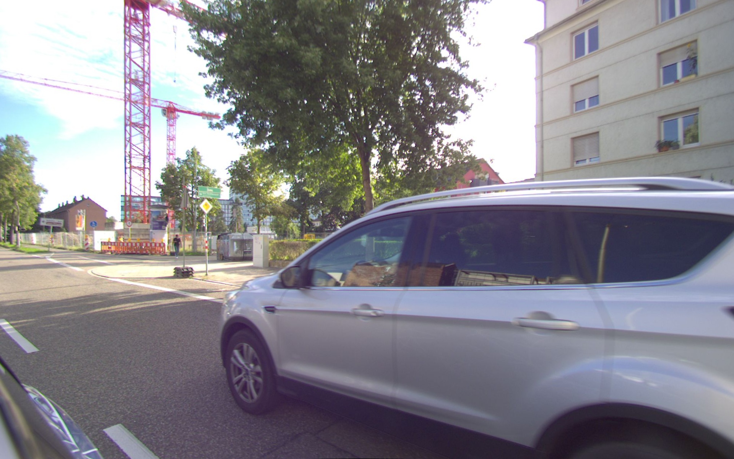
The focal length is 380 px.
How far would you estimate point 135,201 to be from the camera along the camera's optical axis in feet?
132

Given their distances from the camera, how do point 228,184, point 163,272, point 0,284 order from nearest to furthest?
1. point 0,284
2. point 163,272
3. point 228,184

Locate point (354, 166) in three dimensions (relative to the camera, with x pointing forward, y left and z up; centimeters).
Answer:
(1420, 26, 223)

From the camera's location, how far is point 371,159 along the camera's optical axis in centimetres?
1346

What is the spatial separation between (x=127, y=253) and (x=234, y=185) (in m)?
14.7

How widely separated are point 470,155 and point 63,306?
10.5m

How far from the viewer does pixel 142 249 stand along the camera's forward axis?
32.7m

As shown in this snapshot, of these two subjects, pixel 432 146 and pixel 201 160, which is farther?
pixel 201 160

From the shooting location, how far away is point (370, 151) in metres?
12.9

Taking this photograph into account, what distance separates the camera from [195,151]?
3555 cm

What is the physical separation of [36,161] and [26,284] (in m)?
65.9

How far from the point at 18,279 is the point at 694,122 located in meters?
31.4

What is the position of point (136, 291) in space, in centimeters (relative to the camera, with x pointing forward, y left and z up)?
(984, 580, -159)

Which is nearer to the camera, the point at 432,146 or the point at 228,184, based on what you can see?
the point at 432,146

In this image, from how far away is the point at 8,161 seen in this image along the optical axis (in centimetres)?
6050

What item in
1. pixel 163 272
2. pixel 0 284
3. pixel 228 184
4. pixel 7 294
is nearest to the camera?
pixel 7 294

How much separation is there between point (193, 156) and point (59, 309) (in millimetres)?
29993

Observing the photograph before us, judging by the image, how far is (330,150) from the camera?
10220 millimetres

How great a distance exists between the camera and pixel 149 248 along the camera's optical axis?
38197 millimetres

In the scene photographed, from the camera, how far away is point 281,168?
12.1m

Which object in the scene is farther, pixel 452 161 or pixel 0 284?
pixel 0 284

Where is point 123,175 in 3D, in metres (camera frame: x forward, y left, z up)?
(41.06, 25.60, 5.49)

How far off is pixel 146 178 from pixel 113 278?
33094 millimetres
